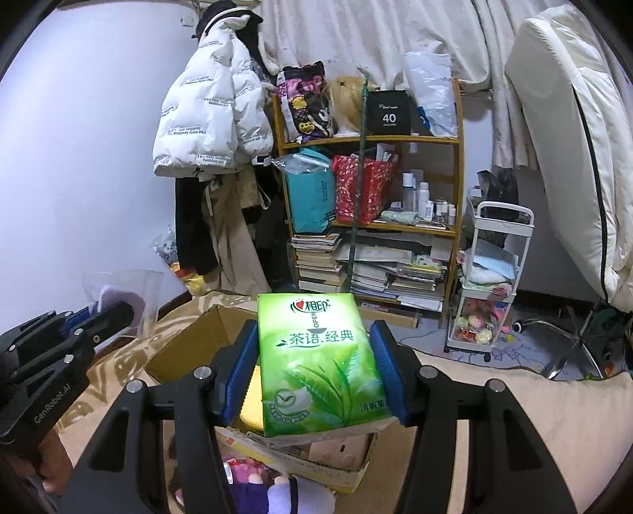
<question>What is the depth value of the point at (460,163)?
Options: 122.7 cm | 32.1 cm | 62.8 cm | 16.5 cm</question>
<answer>62.8 cm</answer>
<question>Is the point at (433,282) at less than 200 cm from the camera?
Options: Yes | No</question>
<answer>Yes</answer>
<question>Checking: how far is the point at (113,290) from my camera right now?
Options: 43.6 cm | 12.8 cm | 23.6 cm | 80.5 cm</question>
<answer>12.8 cm</answer>
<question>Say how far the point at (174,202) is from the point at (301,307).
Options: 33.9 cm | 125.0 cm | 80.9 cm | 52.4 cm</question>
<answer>125.0 cm</answer>
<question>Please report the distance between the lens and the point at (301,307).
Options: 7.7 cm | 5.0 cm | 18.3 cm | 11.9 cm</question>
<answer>11.9 cm</answer>
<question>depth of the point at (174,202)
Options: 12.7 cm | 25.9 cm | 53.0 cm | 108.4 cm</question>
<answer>108.4 cm</answer>
